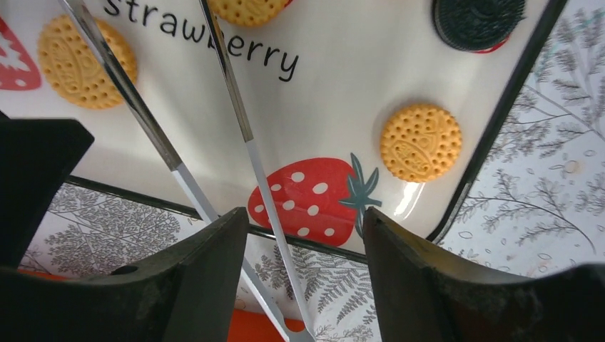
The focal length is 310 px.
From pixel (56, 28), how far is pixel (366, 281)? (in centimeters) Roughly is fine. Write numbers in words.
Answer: twenty-four centimetres
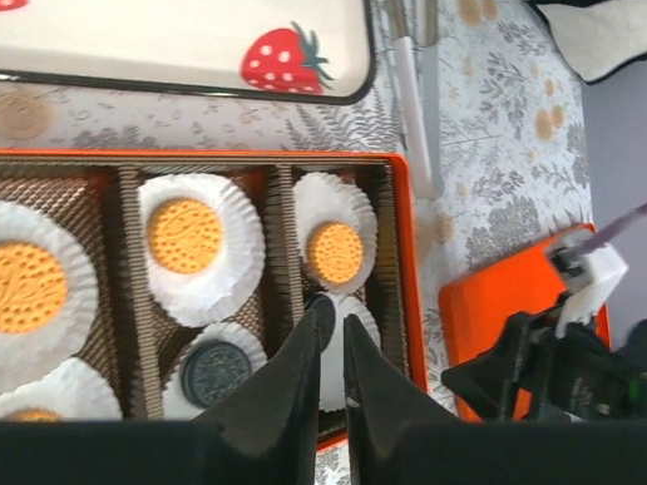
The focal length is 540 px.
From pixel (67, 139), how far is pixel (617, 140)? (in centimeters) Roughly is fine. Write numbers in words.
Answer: seventy-three centimetres
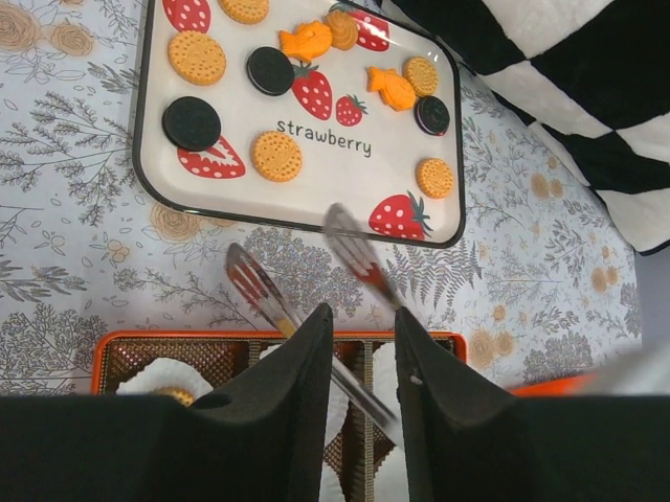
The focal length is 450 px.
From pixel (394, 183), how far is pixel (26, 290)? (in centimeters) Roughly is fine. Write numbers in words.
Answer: thirty-four centimetres
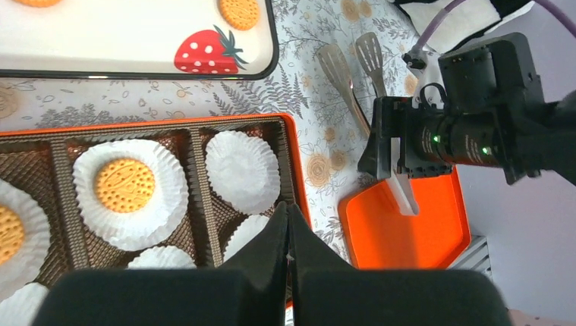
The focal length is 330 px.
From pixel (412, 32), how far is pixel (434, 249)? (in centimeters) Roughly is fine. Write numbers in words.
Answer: forty-one centimetres
